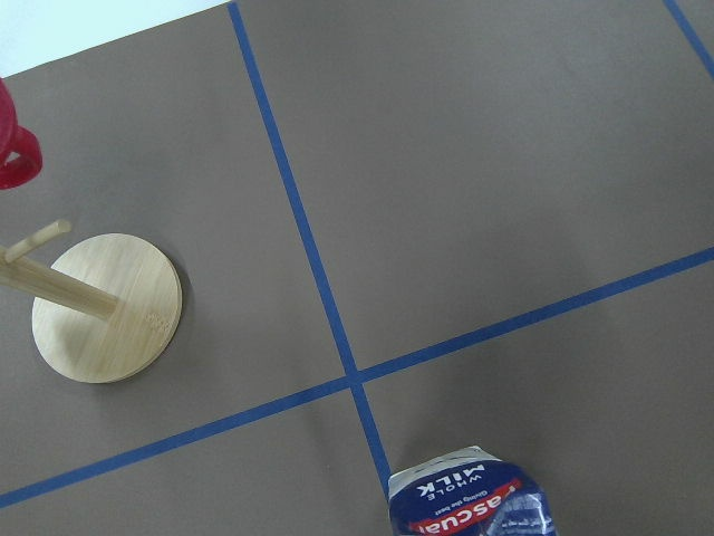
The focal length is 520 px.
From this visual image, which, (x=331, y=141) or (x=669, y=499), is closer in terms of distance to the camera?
(x=669, y=499)

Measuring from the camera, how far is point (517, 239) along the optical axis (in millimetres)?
449

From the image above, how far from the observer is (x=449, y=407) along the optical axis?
416 millimetres

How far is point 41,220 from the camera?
1.598 feet

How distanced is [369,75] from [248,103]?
0.121 metres

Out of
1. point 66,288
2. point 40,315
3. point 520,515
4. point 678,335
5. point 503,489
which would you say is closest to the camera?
point 520,515

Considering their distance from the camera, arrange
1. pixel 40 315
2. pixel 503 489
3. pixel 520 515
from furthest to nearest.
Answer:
1. pixel 40 315
2. pixel 503 489
3. pixel 520 515

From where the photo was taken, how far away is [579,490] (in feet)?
1.288

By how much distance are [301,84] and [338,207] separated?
0.135 m

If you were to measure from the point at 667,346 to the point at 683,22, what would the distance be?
31.6 centimetres

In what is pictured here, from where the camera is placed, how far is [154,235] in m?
0.475

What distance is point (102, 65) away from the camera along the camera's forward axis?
0.530 meters

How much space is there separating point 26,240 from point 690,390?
479 millimetres

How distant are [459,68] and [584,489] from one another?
0.383m

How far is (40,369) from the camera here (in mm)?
449

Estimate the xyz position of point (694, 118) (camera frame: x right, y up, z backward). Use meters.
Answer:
(0.305, 0.137, -0.467)

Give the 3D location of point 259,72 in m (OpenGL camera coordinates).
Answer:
(-0.097, 0.197, -0.514)

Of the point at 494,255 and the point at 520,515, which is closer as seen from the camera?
the point at 520,515

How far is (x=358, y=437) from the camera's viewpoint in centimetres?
41.5

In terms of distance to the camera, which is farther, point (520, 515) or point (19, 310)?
point (19, 310)

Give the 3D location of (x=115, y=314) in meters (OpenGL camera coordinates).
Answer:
(-0.208, -0.037, -0.446)

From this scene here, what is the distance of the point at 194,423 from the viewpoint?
1.400 ft

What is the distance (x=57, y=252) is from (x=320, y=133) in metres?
0.268
